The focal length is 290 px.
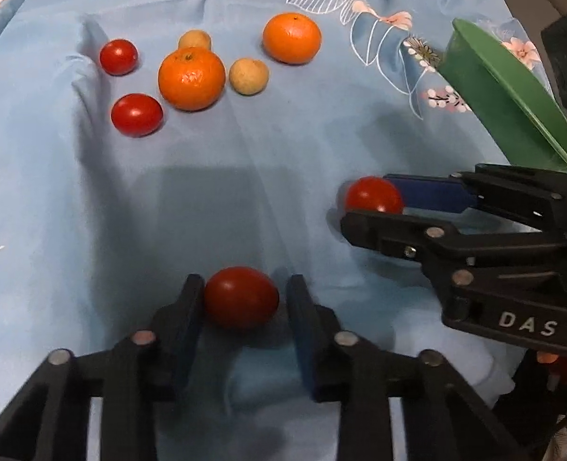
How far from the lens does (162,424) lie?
0.081 m

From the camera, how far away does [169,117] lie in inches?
5.65

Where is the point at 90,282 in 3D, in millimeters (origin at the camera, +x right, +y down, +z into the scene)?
(-78, 23, 98)

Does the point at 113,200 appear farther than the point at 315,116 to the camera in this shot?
No

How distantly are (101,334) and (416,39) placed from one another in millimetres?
416

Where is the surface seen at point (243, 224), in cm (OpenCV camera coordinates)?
(-1.8, -0.3, 13.1)

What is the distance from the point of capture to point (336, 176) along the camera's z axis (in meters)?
0.157

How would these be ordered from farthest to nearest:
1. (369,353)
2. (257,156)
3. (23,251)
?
(257,156) > (23,251) > (369,353)

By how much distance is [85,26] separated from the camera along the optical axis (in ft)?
0.398

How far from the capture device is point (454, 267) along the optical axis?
80mm

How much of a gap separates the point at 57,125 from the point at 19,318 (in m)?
0.094

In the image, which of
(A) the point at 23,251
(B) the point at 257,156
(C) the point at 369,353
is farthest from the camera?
(B) the point at 257,156

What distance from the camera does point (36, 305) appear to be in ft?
0.287

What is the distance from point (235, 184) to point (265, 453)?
0.393 ft

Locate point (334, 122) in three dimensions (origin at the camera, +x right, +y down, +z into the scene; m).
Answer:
(0.034, -0.068, 0.174)

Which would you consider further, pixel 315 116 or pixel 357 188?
pixel 315 116

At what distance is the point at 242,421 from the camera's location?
0.284ft

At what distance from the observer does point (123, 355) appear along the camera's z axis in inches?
2.50

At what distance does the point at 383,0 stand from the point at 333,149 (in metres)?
0.335

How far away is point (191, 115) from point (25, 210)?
0.348ft

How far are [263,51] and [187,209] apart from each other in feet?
0.466

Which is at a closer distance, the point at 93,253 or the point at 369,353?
the point at 369,353

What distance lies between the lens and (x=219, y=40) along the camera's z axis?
0.181m
